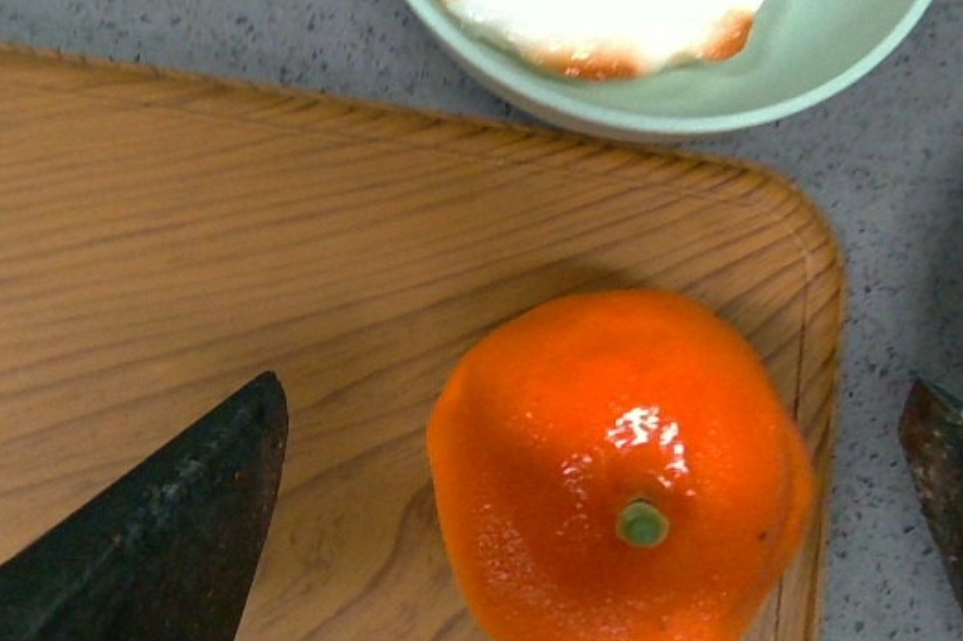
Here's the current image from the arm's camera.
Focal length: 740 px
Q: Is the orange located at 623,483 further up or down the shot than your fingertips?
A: The orange located at 623,483 is further down in the shot.
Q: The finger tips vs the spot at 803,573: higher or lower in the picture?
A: In the picture, the finger tips appear higher than the spot at 803,573.
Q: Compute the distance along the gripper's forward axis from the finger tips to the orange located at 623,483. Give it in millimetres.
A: Estimated 8 millimetres.
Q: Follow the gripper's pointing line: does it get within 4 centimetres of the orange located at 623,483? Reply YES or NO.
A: YES
